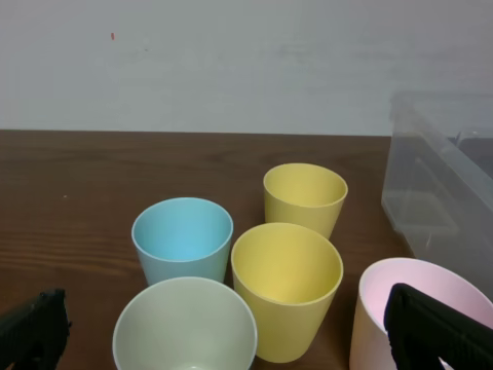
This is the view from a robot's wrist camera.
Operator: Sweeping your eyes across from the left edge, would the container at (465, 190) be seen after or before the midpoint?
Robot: after
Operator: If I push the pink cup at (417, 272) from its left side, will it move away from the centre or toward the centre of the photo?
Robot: away from the centre
